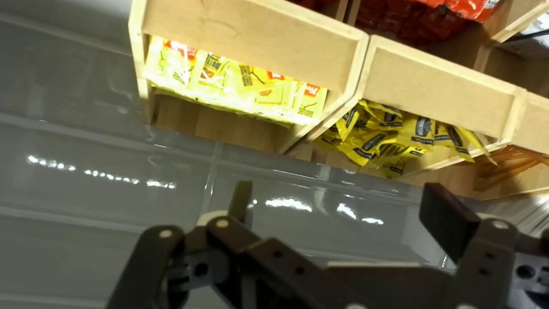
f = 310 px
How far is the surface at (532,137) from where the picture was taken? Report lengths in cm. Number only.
31.6
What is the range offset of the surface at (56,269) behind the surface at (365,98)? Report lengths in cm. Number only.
12.3
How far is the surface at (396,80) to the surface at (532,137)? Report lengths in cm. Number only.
16.9
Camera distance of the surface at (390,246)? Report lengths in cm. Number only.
50.6
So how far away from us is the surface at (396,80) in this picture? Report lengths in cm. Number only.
26.6
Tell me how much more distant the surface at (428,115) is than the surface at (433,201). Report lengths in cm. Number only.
13.3
